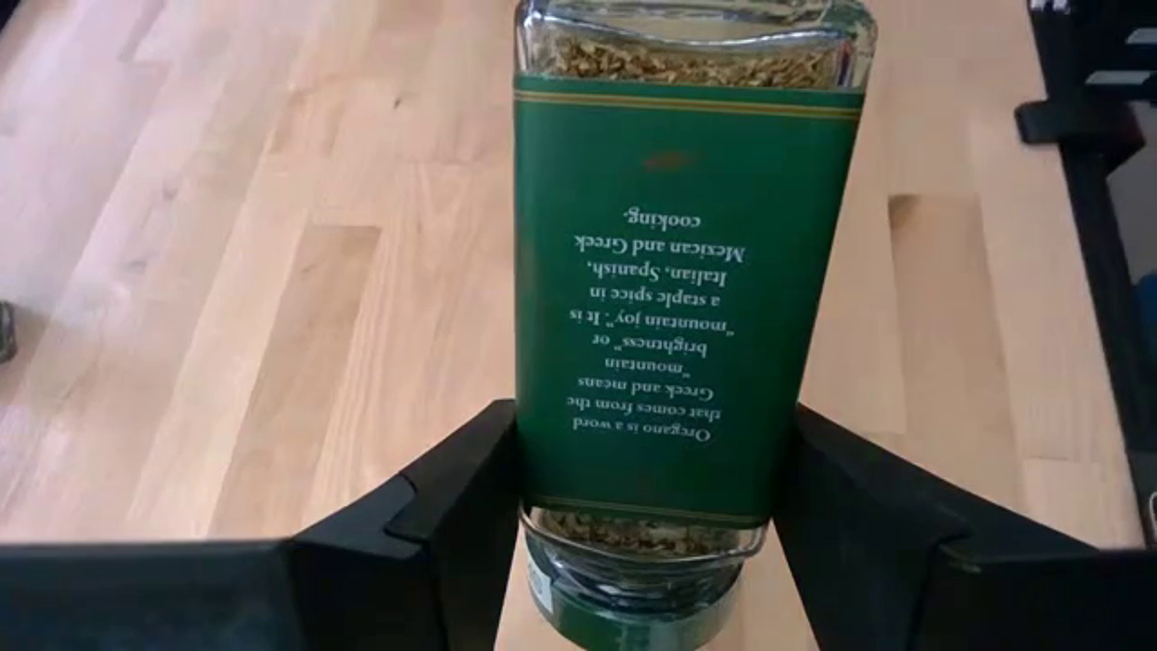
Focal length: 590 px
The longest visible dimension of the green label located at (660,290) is 0.058 m.
